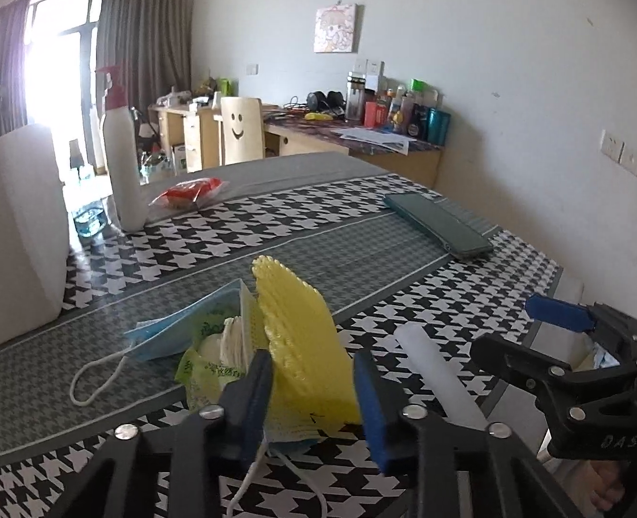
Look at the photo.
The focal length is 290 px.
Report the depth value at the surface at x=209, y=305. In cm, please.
15.7 centimetres.
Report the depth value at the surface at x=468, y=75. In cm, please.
86.8 centimetres.
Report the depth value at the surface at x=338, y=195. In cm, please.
42.1 centimetres.
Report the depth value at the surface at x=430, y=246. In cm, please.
32.3 centimetres.
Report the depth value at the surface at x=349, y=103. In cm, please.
115.8 centimetres.
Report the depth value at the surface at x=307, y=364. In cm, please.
12.9 centimetres.
